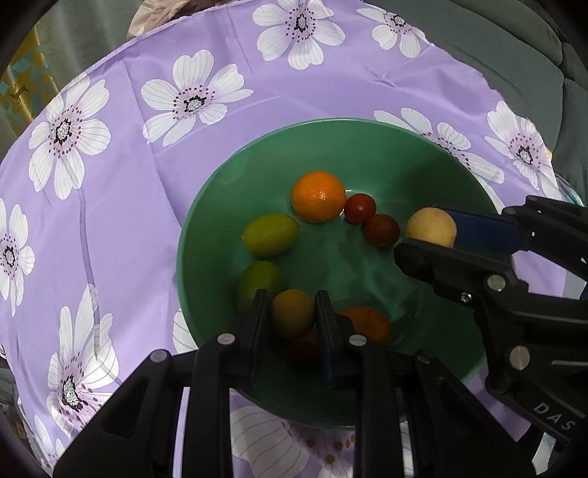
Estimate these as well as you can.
Is the part of the round green plastic bowl seen at (405, 171) lost if only the right half of the frame is kept?
no
Suppose a radar at the camera lens pinged once. Would the echo off the red tomato seen at (360, 206) arrive before the echo off the small yellow-brown oval fruit seen at (431, 224)?
no
